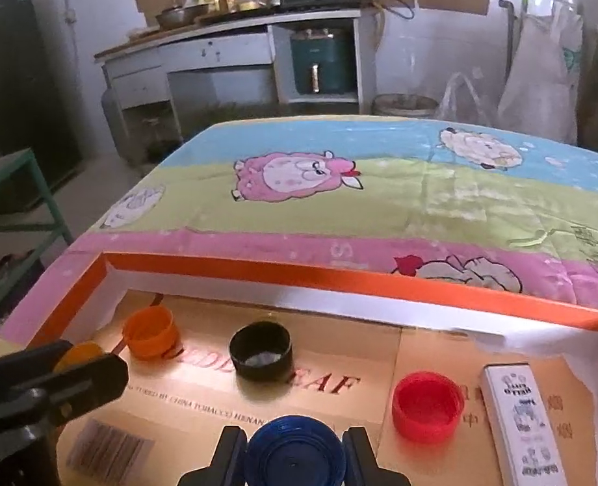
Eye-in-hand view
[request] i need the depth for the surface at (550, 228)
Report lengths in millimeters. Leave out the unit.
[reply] 265
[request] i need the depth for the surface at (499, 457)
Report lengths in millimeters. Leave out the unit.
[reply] 128
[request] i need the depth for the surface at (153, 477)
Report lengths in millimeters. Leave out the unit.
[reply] 136
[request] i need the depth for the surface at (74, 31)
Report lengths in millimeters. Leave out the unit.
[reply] 2061
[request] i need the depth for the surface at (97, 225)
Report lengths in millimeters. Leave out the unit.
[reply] 348
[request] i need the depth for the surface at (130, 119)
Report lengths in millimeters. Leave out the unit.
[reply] 1832
